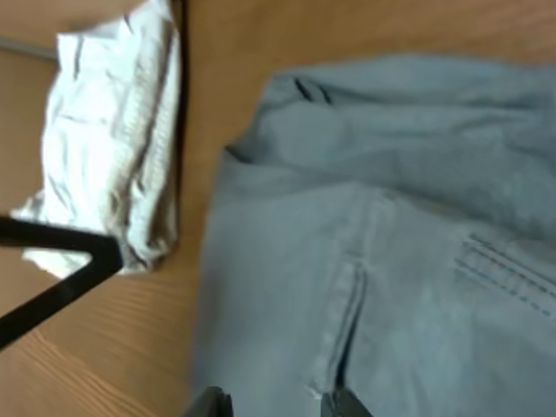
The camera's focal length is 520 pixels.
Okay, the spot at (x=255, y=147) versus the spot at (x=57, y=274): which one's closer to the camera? the spot at (x=255, y=147)
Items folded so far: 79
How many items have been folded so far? 79 items
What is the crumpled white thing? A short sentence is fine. It is a bunched-up piece of white cloth.
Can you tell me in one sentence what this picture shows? A grey garment and a crumpled white cloth lie on a brown wooden surface, with black gripper parts at the edges of the view.
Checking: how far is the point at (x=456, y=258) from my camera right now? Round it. ~19 centimeters
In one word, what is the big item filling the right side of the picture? Garment
